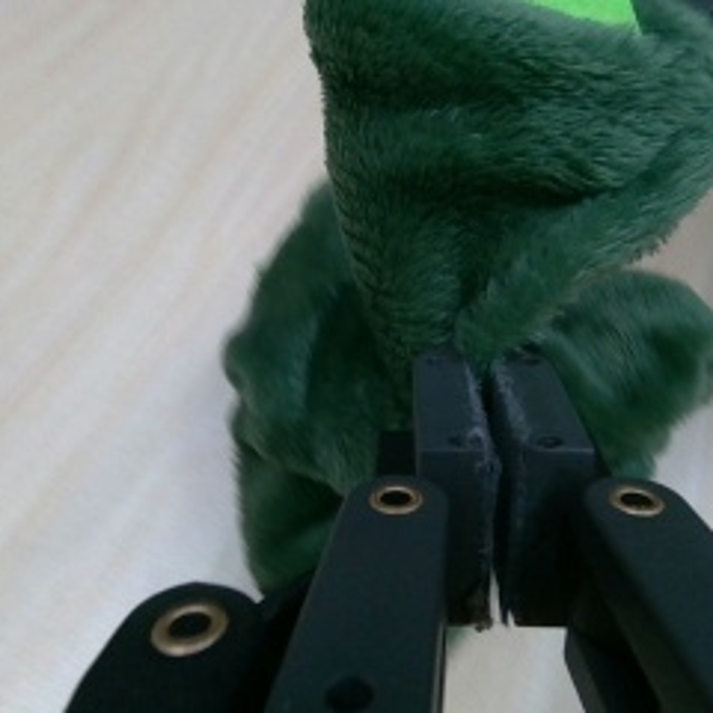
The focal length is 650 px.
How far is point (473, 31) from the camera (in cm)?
9.0
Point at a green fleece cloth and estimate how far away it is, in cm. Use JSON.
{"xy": [539, 129], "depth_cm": 9.3}
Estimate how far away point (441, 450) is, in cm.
7.9
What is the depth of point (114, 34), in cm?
31.2
